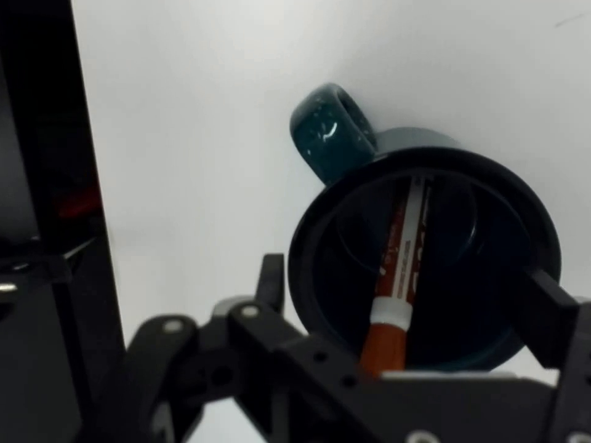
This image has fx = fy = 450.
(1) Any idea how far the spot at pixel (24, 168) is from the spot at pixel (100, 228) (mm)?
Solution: 58 mm
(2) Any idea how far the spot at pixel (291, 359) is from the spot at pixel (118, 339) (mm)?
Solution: 277 mm
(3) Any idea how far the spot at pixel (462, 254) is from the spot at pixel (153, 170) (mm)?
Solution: 184 mm
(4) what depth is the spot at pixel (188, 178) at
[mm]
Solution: 275 mm
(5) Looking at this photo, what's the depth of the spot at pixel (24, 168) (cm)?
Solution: 26.9 cm
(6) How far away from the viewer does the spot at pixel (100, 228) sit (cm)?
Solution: 30.6 cm
